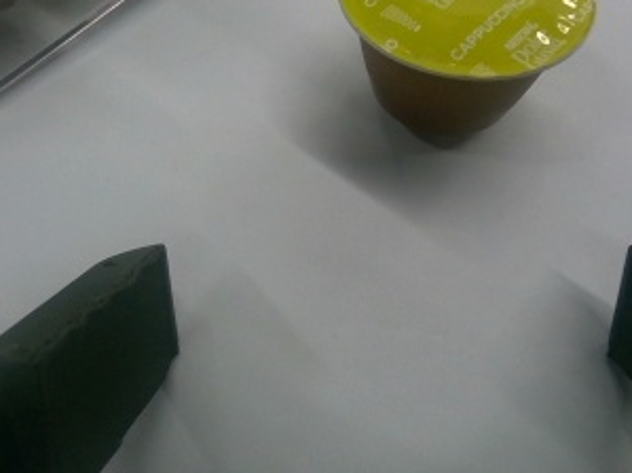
which one is more distant the spot at pixel (373, 184) or the yellow-lidded capsule @ (466, 55)
Answer:
spot at pixel (373, 184)
Depth comparison between the spot at pixel (622, 379) and the spot at pixel (172, 182): which is farther?
Answer:
spot at pixel (172, 182)
Is distance camera to the spot at pixel (89, 387) smaller than 0.03 m? Reply YES or NO.
Answer:
NO
In this picture, how far from the camera is the spot at pixel (480, 317) (metres)? Just the number.
Answer:
0.098
Estimate depth: the spot at pixel (108, 271). Give it in metres. Just the number.
Answer:
0.076
